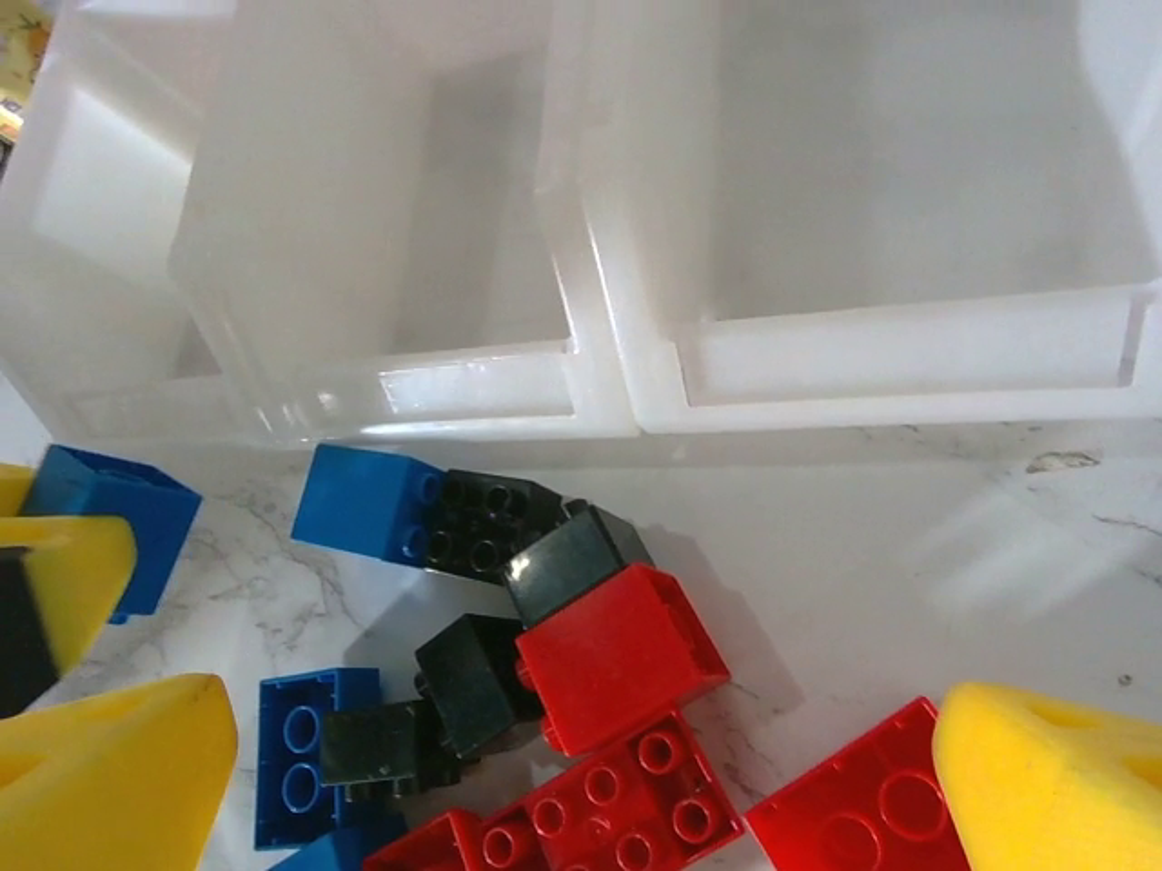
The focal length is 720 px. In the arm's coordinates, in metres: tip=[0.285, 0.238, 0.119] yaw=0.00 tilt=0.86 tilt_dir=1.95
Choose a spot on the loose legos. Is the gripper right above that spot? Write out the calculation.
Loose legos: pixel (609, 672)
Going straight down, the gripper lands at: (750, 710)
Error right in the picture ≈ -0.026 m
Error up in the picture ≈ 0.009 m
Picture right, in the arm's axes = (cos(yaw), sin(yaw)) = (cos(0.00), sin(0.00)) = (1.000, 0.000)
Picture up, in the arm's axes = (-sin(yaw), cos(yaw)) = (0.000, 1.000)
Move = error right · picture right + error up · picture up = -0.026 · (1.000, 0.000) + 0.009 · (0.000, 1.000) = (-0.026, 0.009) m
Goal = tip + move = (0.285, 0.238) + (-0.026, 0.009) = (0.259, 0.247) m
Distance to move = √((-0.026)² + 0.009²) = 0.028 m
Lined up (within 0.02 m)? 0.028 ≥ 0.02, so no
